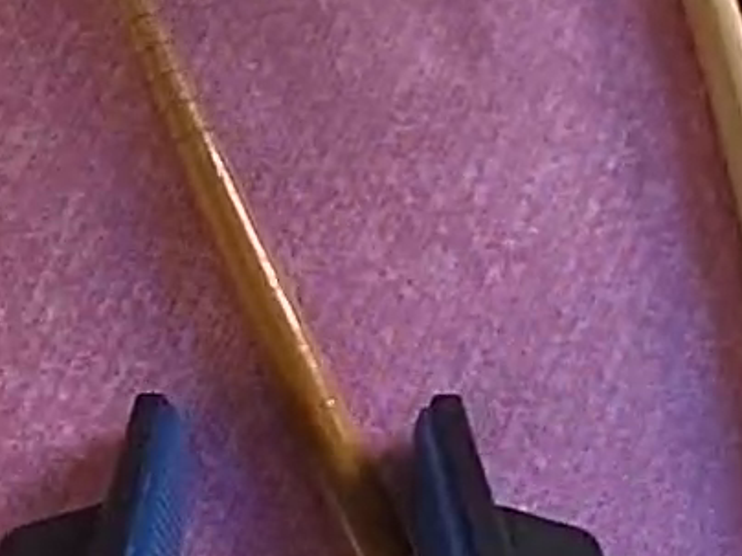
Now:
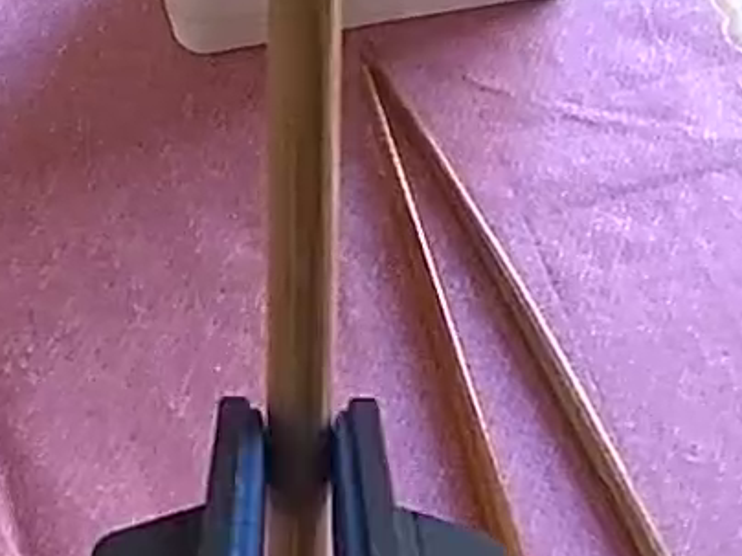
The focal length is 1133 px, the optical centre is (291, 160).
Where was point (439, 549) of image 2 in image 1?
on the gripper
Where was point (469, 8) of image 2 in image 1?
out of view
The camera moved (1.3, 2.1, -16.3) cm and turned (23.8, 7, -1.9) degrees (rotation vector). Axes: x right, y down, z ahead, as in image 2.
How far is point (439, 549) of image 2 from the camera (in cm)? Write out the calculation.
In image 1: it moves with the camera, so can't triangulate
Depth ≈ 9.7 cm
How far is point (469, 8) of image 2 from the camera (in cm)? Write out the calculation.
In image 1: out of view, so can't triangulate
Depth ≈ 34.5 cm
